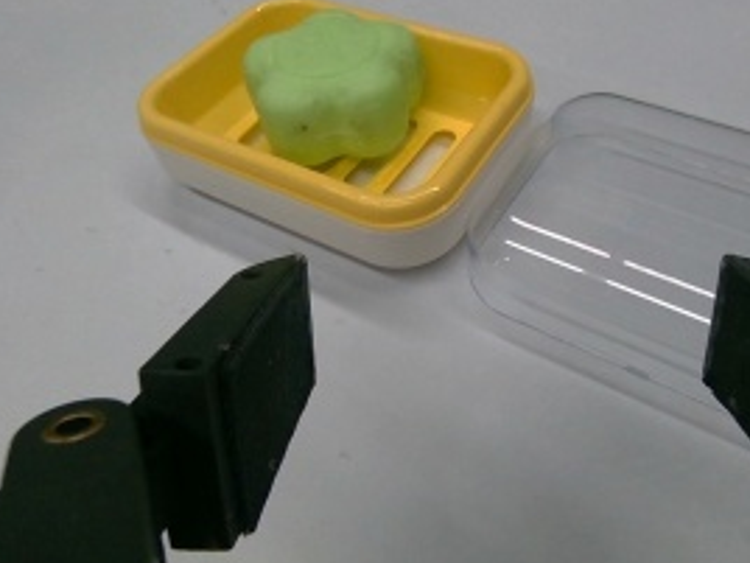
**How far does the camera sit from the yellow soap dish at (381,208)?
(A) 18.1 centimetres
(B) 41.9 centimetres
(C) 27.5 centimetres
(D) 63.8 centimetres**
(A) 18.1 centimetres

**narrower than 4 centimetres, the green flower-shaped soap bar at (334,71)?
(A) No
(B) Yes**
(A) No

